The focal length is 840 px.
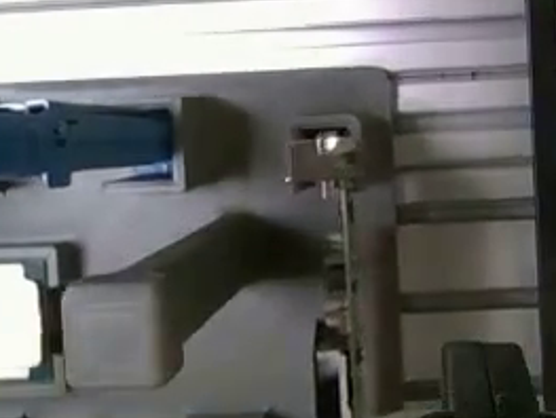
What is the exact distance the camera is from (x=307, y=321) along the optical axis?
0.37 m

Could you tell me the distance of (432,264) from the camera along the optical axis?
36.5 cm

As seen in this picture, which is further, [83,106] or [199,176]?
[199,176]

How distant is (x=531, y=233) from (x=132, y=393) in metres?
0.19

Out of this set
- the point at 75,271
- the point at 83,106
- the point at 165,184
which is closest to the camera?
the point at 83,106

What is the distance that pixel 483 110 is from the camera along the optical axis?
1.153ft

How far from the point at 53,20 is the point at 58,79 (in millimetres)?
26

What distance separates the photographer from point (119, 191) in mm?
381

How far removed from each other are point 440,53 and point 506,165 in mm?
57

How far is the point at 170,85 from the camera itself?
0.37m

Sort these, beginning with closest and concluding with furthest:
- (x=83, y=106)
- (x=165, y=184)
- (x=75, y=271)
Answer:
(x=83, y=106), (x=165, y=184), (x=75, y=271)

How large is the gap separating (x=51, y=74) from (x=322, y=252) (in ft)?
0.47

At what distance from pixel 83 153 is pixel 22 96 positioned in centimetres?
14.4

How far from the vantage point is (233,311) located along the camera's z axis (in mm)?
378

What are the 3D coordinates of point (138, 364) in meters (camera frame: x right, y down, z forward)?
(-0.036, 0.041, 0.235)

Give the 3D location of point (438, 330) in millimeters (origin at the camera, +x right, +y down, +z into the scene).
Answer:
(71, 54, 368)

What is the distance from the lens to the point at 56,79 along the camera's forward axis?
1.271 feet

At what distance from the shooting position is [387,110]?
355mm

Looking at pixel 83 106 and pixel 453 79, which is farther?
pixel 453 79

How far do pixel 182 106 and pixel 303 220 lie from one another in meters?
0.07

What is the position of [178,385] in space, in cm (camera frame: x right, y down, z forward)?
(-4.2, 7.7, 38.6)

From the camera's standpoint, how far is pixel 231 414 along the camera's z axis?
0.38 m
